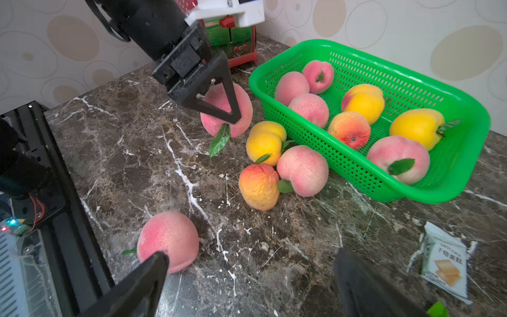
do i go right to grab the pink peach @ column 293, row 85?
Yes
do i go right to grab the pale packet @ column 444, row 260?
Yes
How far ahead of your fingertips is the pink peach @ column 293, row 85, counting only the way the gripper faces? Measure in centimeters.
34.9 cm more.
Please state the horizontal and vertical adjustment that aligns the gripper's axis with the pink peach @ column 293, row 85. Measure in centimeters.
Aligning the claw with the pink peach @ column 293, row 85 in the gripper's own frame takes 8.5 cm to the right and 4.6 cm up.
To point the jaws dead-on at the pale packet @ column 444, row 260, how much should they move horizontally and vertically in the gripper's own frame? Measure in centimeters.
Shift 27.1 cm to the right and 14.7 cm down.
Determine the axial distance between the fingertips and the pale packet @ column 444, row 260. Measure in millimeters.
It's 104 mm.
